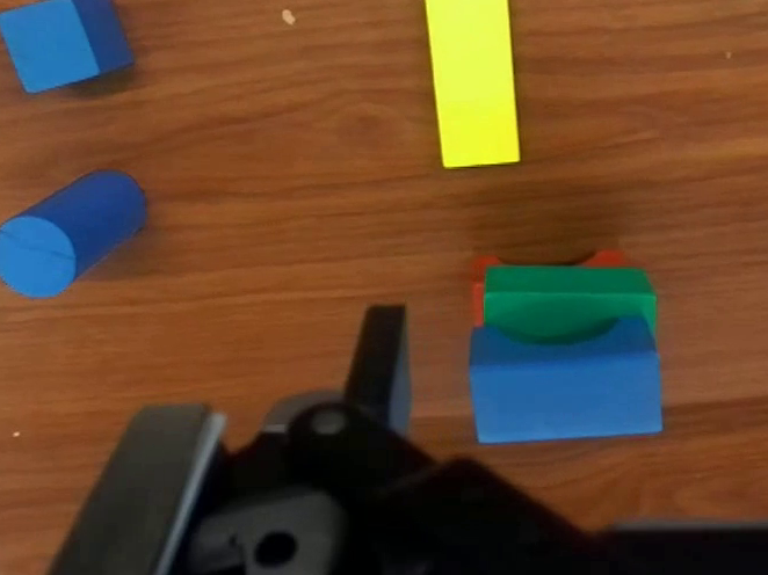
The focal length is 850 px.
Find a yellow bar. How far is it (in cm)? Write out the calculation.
Position in the image: (470, 38)
Endpoints: (428, 45), (510, 36)
Span in pixels = √((510 - 428)² + (45 - 36)²) = 82 px
Physical span ≈ 3.0 cm
Distance from the camera = focal length × physical span / span in pixels = 850 × 3.0 / 82 = 31.1 cm
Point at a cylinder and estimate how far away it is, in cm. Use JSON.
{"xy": [70, 233], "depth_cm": 29.6}
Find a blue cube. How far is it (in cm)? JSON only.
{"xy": [58, 41], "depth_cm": 29.9}
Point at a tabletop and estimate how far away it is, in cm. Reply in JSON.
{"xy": [277, 131], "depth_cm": 34.0}
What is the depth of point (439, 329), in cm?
37.1
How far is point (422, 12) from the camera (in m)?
0.323
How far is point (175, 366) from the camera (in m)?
0.378
